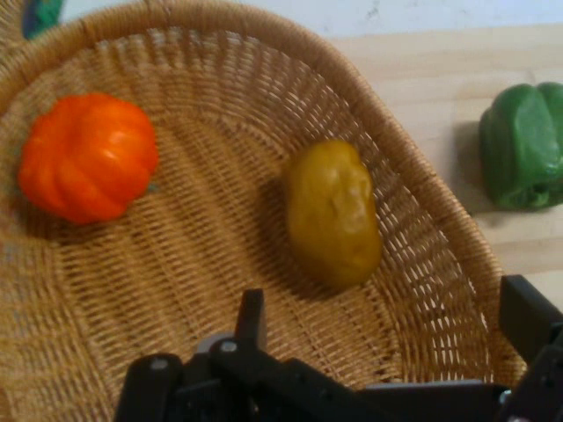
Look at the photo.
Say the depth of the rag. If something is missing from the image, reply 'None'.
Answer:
None
Point to a ribbed orange tomato, then give the depth in m. If something is missing from the image, reply 'None'.
Answer:
x=85, y=156, 0.307m
What is the distance between point x=228, y=228 and point x=38, y=88, measured point to point?
Answer:
0.155m.
Point to a smooth potato, then give the depth in m. If something is missing from the image, reply 'None'.
Answer:
x=333, y=214, 0.313m
